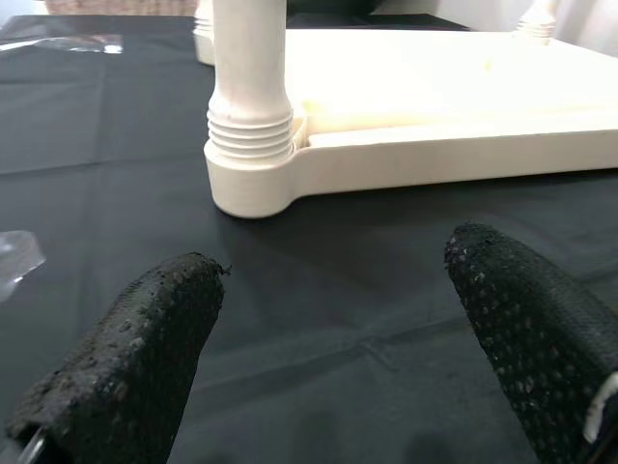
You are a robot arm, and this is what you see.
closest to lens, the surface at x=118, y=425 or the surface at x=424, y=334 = surface at x=118, y=425
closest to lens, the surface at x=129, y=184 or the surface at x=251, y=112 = surface at x=251, y=112
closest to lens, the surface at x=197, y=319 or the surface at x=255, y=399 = surface at x=197, y=319
